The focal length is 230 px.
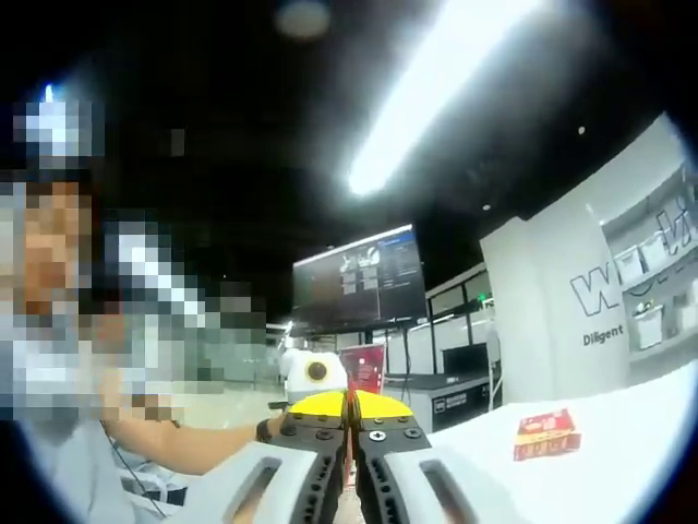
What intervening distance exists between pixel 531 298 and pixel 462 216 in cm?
130.5

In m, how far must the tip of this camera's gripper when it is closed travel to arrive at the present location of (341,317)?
0.749

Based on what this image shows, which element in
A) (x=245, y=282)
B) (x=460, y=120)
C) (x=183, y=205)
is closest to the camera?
(x=460, y=120)

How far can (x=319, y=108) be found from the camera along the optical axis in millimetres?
1413

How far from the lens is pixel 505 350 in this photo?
2.241 meters

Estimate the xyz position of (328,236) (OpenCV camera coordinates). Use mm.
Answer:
(-279, -597, 2971)

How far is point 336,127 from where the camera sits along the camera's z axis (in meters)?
1.586

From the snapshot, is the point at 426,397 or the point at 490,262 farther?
the point at 490,262

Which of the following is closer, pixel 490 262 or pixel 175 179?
pixel 175 179

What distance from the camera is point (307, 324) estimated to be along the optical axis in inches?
37.88

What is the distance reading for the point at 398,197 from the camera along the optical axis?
233.6 centimetres

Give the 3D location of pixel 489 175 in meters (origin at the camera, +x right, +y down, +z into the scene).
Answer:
(1.441, -1.110, 1.891)

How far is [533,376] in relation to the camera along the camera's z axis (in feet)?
5.924

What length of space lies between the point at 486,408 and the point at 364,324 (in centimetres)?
247.3

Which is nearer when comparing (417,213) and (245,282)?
(417,213)

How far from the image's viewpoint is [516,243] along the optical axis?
90.55 inches

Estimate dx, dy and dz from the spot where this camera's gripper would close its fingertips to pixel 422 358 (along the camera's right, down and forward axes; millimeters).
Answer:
(1594, 1641, 4629)

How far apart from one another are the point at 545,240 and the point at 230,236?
4.071 metres

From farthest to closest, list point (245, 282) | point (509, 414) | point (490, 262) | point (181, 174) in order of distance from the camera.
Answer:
point (245, 282)
point (490, 262)
point (181, 174)
point (509, 414)

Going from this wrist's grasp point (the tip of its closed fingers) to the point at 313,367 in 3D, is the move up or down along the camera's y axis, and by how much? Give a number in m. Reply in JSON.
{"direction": "down", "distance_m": 0.048}

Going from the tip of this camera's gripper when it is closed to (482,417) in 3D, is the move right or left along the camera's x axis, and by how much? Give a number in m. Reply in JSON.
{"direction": "right", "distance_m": 0.582}

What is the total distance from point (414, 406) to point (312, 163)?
8.808ft

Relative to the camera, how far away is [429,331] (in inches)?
187.75

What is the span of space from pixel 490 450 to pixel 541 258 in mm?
2542

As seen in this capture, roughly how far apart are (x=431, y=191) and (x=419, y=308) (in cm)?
194.9

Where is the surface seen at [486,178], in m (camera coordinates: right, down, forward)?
(1.431, -1.086, 1.931)

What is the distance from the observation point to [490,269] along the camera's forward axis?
265.1cm
